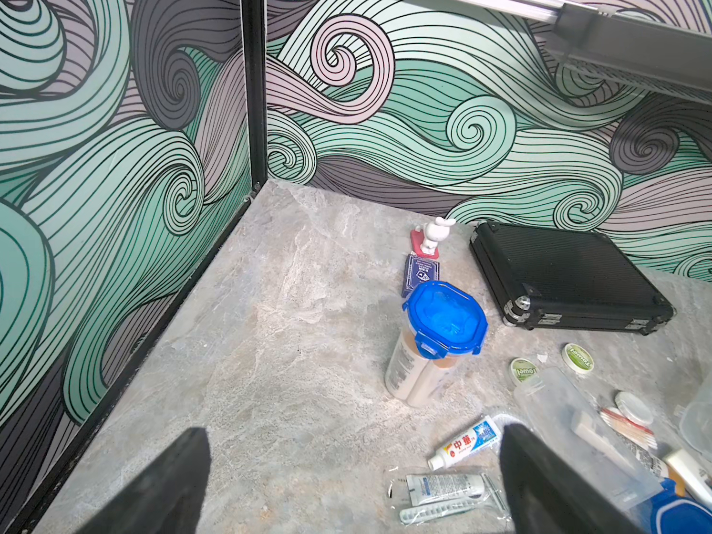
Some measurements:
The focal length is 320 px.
Looking at the image, is the toothpaste tube situated on the gripper's left or right?
=> right
What forward advance puts the fingertips level with the toothpaste tube, in cm?
=> 18.5 cm
